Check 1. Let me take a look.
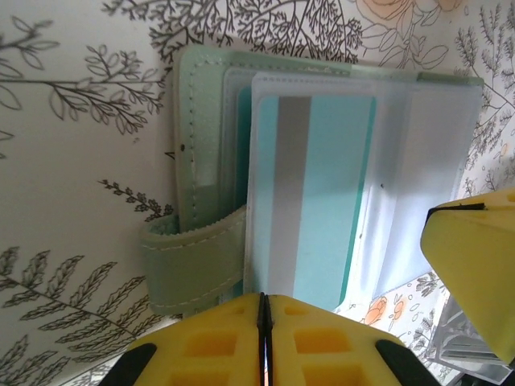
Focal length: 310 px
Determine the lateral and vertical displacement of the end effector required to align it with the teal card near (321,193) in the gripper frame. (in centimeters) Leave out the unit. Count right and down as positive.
[+1.8, -2.8]
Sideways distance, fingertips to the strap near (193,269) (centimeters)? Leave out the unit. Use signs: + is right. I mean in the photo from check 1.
-1.9
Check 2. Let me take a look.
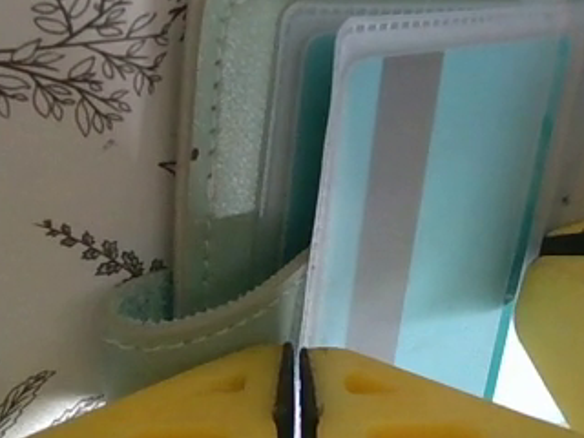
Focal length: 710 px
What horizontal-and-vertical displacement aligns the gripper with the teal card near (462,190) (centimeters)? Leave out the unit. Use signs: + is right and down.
[+2.7, -1.0]
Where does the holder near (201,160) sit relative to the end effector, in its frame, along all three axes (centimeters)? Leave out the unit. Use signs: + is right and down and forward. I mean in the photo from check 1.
[-1.7, -4.4, +0.7]
